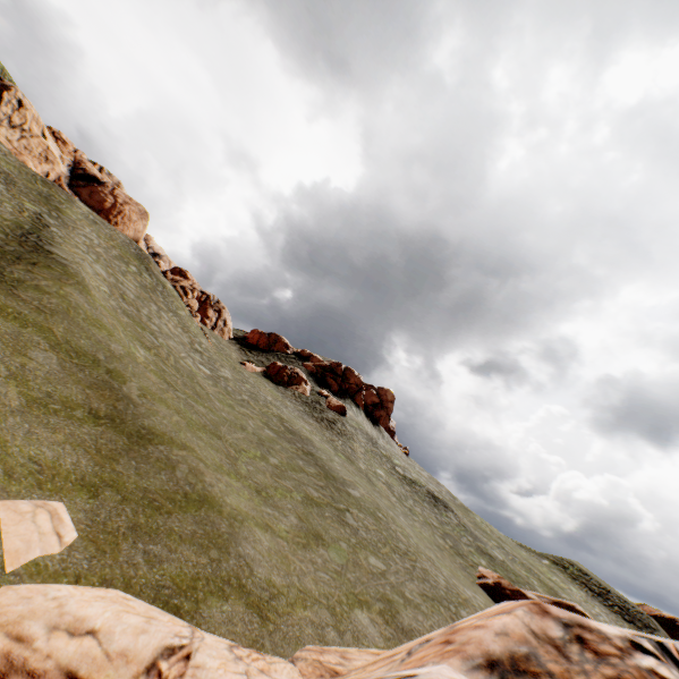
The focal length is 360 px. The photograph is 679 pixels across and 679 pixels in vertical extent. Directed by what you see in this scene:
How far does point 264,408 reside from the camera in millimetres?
31523

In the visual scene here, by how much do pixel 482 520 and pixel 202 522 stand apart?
56847 mm

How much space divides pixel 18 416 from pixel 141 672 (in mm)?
7416

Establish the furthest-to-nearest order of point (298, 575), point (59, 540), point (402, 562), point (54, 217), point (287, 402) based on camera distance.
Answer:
point (287, 402) → point (54, 217) → point (402, 562) → point (298, 575) → point (59, 540)

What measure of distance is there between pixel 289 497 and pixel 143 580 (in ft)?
33.2

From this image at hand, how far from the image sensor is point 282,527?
14.5 metres

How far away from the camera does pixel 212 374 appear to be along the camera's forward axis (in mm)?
29696

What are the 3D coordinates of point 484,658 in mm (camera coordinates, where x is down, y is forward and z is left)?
(5225, 5773, -2380)

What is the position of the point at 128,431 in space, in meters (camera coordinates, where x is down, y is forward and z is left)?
(3.24, 12.79, 7.34)

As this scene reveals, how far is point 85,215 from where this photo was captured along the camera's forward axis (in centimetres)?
3749

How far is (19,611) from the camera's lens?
5890mm

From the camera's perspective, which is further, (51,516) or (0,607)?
(51,516)

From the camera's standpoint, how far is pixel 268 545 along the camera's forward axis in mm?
12370

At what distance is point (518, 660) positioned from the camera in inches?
224

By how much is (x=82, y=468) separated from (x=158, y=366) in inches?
435

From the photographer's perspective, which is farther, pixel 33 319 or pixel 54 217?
pixel 54 217

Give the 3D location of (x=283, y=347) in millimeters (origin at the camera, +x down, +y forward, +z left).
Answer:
(1489, 60509, 9145)

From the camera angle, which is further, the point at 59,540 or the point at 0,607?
the point at 59,540

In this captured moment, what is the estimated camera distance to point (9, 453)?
8.60 meters

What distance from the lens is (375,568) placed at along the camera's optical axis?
16058mm

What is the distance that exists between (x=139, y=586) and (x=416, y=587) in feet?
44.2

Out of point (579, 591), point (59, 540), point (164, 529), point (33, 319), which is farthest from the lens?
point (579, 591)

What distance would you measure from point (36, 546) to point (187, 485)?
16.9ft
